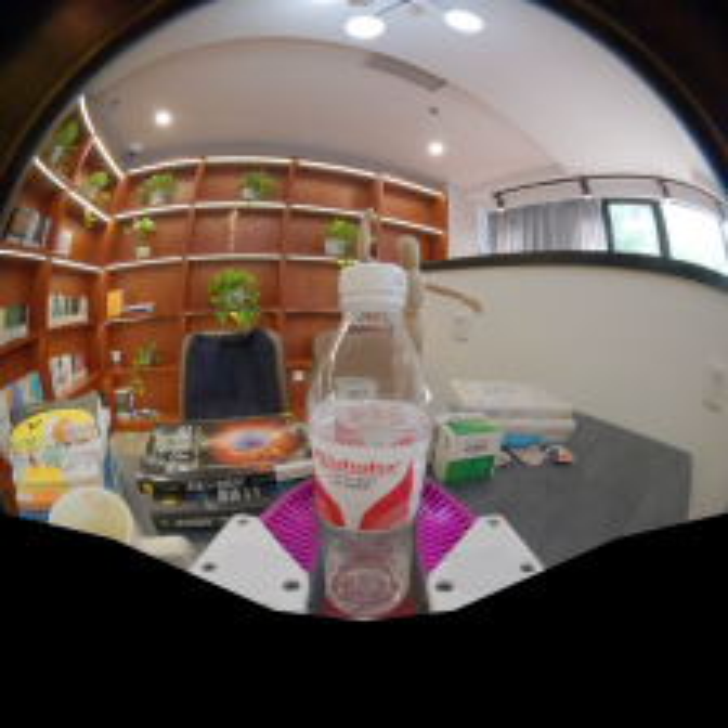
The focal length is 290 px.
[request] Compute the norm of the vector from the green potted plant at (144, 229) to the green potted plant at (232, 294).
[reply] I get 39.9 in.
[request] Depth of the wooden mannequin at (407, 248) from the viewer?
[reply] Estimated at 13.5 in.
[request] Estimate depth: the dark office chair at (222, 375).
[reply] Its depth is about 32.2 in.
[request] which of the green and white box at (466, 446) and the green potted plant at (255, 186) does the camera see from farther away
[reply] My answer is the green potted plant.
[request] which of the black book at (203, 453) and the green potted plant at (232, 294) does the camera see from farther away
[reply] The green potted plant, by depth.
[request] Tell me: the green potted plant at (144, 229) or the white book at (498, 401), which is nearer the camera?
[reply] The nearer one is the white book.
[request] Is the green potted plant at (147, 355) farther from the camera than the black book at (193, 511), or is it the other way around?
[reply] The green potted plant.
